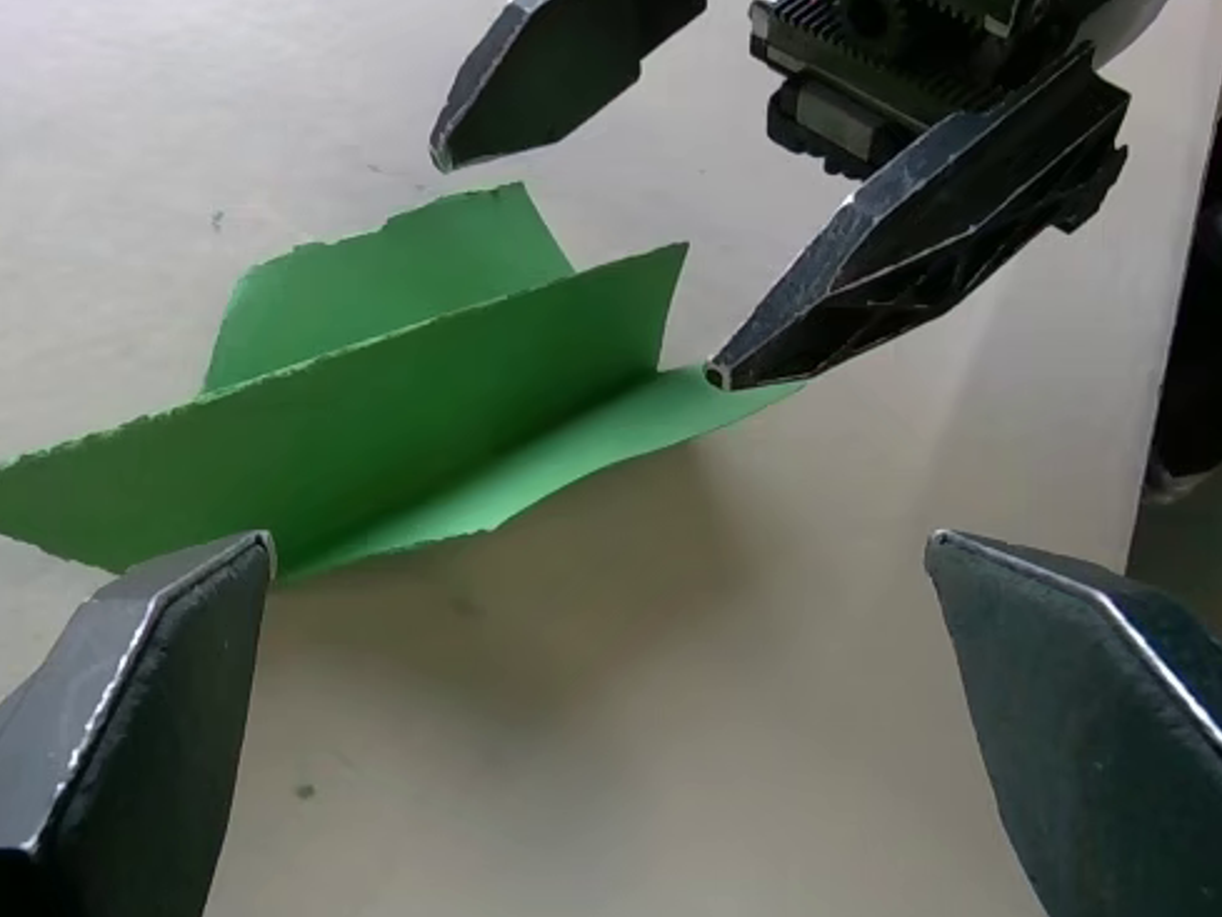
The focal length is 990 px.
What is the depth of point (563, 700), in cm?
17.6
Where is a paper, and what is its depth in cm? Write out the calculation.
Pixel: (418, 378)
Edge pixels: (38, 544), (682, 263)
Size in pixels = √((682 − 38)² + (544 − 263)²) = 703 px
True size ≈ 11.9 cm
Distance = focal length × true size ÷ size in pixels = 990 × 11.9 ÷ 703 = 16.8 cm
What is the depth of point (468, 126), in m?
0.185
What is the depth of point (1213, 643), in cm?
7.1
